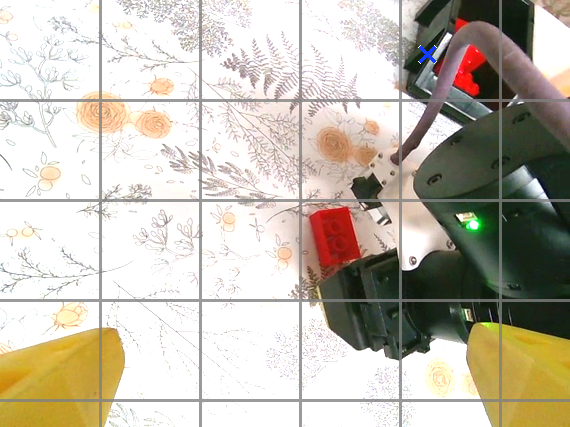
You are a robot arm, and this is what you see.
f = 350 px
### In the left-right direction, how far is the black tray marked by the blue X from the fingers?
The side offset from the fingertips to the black tray marked by the blue X works out to 15.5 cm to the right.

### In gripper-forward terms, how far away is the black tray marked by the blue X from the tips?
Projected onto the approach axis, the distance from the fingertips to the black tray marked by the blue X comes to 36.1 cm.

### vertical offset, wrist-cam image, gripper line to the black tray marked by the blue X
In the wrist view, the vertical jog that puts the tool tip in line with the black tray marked by the blue X is 6.5 cm up.

